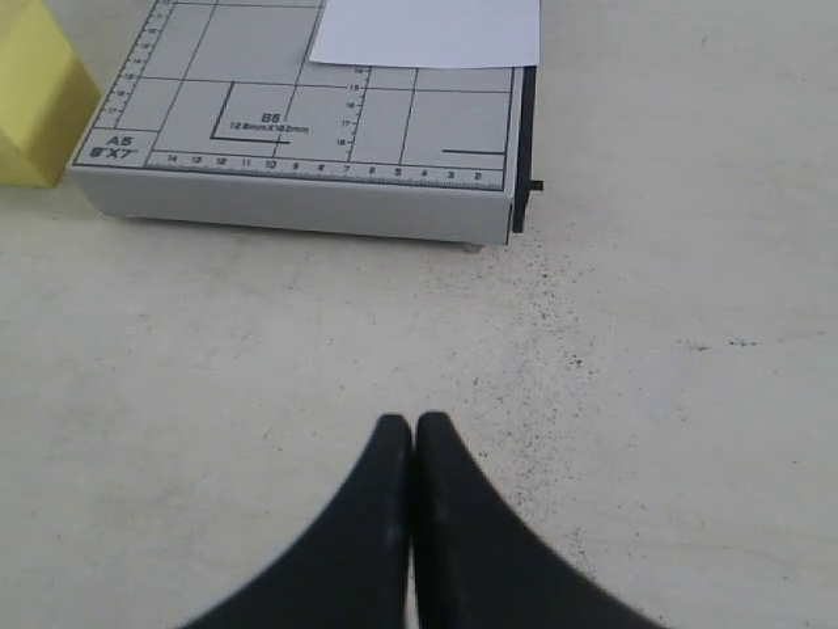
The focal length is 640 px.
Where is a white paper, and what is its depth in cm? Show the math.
Position in the image: (402, 33)
Opposite edges: (317, 34), (538, 34)
Span in pixels = 538 - 317 = 221 px
Actual span ~ 9.7 cm
Distance = focal length * actual span / span in pixels = 640 * 9.7 / 221 = 28.1 cm
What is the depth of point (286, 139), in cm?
25.8
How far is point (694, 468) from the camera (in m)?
0.217
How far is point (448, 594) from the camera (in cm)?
6.5
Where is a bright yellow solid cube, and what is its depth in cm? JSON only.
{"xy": [47, 91], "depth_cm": 29.4}
